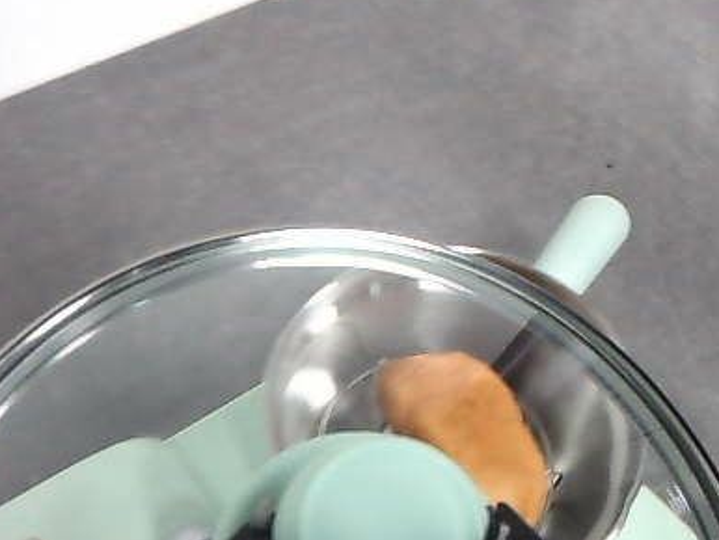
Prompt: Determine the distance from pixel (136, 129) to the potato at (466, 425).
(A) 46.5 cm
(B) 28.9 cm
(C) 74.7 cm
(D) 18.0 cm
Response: (A) 46.5 cm

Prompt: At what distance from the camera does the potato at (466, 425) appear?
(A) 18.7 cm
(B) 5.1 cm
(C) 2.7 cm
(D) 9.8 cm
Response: (A) 18.7 cm

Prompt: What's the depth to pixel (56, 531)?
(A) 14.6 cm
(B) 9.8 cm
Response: (A) 14.6 cm

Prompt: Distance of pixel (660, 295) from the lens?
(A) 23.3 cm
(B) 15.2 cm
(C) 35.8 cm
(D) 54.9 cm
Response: (D) 54.9 cm

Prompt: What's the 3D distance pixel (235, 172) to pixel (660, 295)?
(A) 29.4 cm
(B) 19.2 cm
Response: (A) 29.4 cm

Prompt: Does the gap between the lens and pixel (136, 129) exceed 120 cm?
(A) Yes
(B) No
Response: (B) No

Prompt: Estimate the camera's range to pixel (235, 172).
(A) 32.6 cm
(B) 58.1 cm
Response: (B) 58.1 cm

